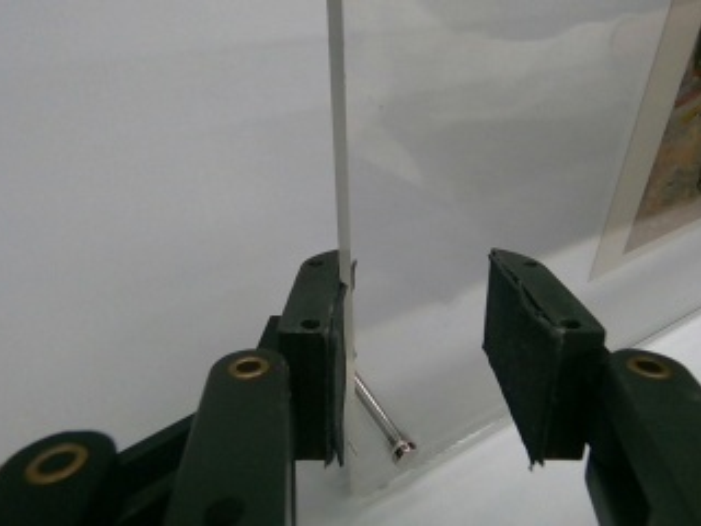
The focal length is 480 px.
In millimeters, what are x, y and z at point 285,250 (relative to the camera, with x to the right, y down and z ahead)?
(-26, -5, 194)

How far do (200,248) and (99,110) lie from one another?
10.5 cm

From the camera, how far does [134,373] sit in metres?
0.154

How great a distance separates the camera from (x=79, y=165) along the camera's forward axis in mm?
211

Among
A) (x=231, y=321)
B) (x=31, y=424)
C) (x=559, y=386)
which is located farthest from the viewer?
(x=231, y=321)

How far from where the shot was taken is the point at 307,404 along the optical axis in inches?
3.14

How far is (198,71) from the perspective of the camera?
26.8 cm

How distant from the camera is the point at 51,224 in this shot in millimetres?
188

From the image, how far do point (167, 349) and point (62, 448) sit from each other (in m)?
0.104

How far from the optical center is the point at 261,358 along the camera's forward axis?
0.242 feet

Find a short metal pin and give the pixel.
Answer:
(382, 419)

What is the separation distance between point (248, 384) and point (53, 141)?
20.5cm

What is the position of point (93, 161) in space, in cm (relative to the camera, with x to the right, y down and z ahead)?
(-11.3, -4.5, 21.3)

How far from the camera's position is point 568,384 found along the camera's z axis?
0.247 feet

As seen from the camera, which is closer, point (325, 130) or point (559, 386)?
point (559, 386)

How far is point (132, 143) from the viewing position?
0.735 feet

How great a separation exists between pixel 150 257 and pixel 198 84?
121mm

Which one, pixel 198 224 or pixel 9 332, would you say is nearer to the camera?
pixel 9 332
